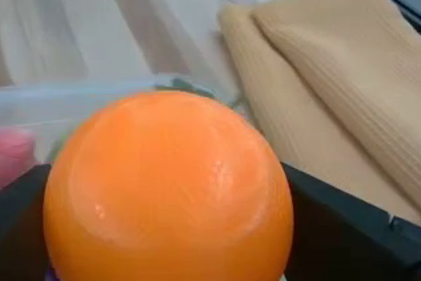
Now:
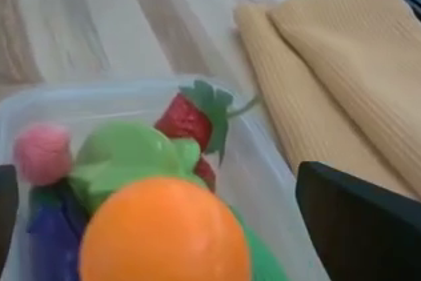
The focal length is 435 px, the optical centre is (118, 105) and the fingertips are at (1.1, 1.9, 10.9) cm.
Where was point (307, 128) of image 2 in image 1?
[293, 129]
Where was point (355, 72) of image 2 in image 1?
[342, 72]
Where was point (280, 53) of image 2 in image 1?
[264, 54]
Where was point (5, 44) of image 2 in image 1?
out of view
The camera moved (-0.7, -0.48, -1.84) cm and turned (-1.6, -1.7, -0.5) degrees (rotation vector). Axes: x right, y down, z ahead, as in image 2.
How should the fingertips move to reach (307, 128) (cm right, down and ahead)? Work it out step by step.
Same point in image 1: (293, 129)
Lens distortion: small
With the camera's turn undone = (293, 129) rotated by (1.6, 1.7, 0.5) degrees = (308, 119)
Parallax in y = 119 - 128 = -9 px, too small to triangulate
Estimated depth ≈ 25.6 cm
Right of the camera = (x - centre x) * depth / focal length = (307 - 118) * 25.6 / 435 = 11.1 cm
Down from the camera = (y - centre y) * depth / focal length = (128 - 105) * 25.6 / 435 = 1.4 cm
From the fingertips = (right, down, depth) - fingertips = (11.1, 1.4, 25.6) - (1.1, 1.9, 10.9) = (10.0, -0.5, 14.7) cm
Between the fingers? no
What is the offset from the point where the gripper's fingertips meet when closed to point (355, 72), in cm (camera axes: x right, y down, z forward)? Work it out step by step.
Same point in image 1: (342, 72)
Lens distortion: small
With the camera's turn undone = (342, 72) rotated by (1.6, 1.7, 0.5) degrees = (360, 61)
Parallax in y = 61 - 72 = -11 px
Pixels from centre = 61 - 105 = -44 px
Depth = (focal length * move down - pixels from centre * move ahead) / parallax = (435 * (-0.48) - (-44) * (-1.84)) / (-11) = (-208.8 - 80.96) / (-11) = -289.76 / (-11) = 26.3 cm
Right of the camera = (x - centre x) * depth / focal length = (355 - 118) * 26.3 / 435 = 14.3 cm
Down from the camera = (y - centre y) * depth / focal length = (72 - 105) * 26.3 / 435 = -2.0 cm
From the fingertips = (right, down, depth) - fingertips = (14.3, -2.0, 26.3) - (1.1, 1.9, 10.9) = (13.2, -3.9, 15.4) cm
Between the fingers? no
